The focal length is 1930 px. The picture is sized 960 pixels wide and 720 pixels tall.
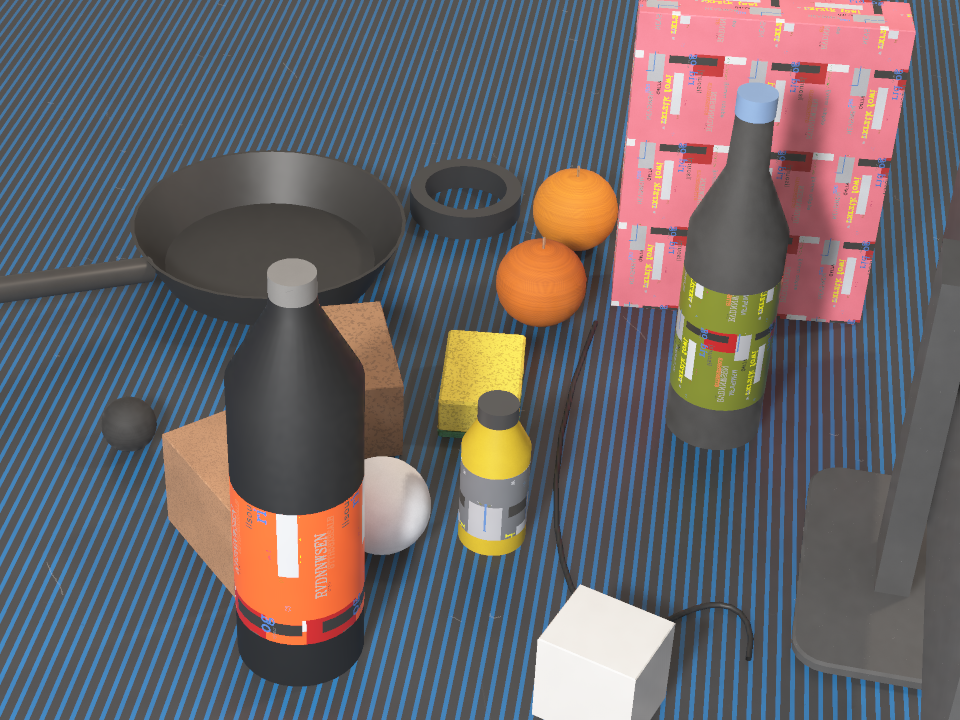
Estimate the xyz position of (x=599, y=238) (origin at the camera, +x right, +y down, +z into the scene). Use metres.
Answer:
(0.107, -0.109, 1.728)

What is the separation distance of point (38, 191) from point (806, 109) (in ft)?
2.36

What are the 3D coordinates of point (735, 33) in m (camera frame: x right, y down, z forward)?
(0.202, -0.258, 1.522)

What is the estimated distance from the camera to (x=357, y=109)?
6.386 ft

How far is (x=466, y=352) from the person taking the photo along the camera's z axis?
5.129 feet

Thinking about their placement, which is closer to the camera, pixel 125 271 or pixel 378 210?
pixel 125 271

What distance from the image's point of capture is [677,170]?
1.60 m

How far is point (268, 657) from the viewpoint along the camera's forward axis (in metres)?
1.30

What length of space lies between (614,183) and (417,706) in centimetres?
70.2

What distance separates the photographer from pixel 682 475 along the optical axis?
1507 millimetres

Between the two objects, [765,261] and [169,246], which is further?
[169,246]

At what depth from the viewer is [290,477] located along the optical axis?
120.1 centimetres

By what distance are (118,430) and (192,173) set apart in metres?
0.36

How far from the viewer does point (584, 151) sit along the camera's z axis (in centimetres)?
189.7

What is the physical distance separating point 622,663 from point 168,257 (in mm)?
664

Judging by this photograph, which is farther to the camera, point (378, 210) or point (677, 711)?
point (378, 210)

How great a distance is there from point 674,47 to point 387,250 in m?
0.33

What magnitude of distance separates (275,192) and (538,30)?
448 millimetres

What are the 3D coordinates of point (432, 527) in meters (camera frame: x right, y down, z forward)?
(-0.036, 0.126, 1.447)

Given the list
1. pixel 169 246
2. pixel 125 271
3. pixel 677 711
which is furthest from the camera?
pixel 169 246

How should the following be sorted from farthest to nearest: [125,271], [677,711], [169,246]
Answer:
[169,246], [125,271], [677,711]

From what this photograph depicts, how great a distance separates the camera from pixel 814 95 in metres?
1.55

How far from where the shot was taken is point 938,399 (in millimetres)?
1286
